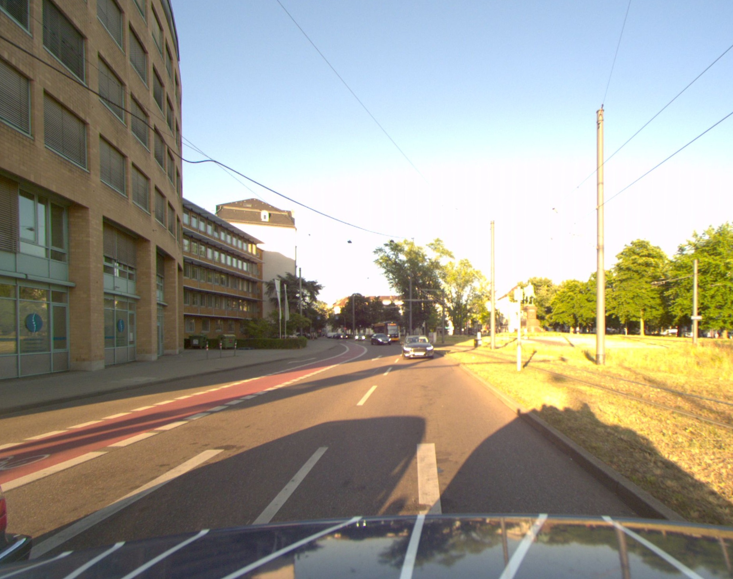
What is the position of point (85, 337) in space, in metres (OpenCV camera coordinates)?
(-11.31, 2.12, 16.78)

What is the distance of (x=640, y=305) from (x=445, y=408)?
61.2 m

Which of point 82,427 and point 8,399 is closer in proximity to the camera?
point 82,427

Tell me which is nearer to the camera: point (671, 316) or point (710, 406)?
point (710, 406)

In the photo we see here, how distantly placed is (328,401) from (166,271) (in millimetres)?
22900

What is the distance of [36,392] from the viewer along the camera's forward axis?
12.0m

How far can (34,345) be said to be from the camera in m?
15.2

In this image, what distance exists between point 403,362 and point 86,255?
14.8m

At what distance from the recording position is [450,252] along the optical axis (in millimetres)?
71474

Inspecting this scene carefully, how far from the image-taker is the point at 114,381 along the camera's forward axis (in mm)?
14407

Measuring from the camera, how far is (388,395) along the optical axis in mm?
9469

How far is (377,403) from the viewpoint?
8.45 metres

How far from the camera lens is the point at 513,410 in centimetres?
642

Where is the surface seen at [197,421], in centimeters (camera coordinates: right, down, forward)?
(-332, 270, 765)

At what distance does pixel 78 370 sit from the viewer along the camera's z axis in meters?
16.6

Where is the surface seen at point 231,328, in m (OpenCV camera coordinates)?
(-18.91, 5.92, 55.76)

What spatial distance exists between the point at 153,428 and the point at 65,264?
1291 cm

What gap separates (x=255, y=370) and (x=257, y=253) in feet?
150

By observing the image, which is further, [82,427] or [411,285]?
[411,285]

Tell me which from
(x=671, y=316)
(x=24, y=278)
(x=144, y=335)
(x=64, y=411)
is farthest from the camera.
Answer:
(x=671, y=316)

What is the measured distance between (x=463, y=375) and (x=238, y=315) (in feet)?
157

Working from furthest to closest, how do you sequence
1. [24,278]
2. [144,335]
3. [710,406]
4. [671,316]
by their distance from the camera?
[671,316]
[144,335]
[24,278]
[710,406]

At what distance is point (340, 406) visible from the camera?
8416 mm
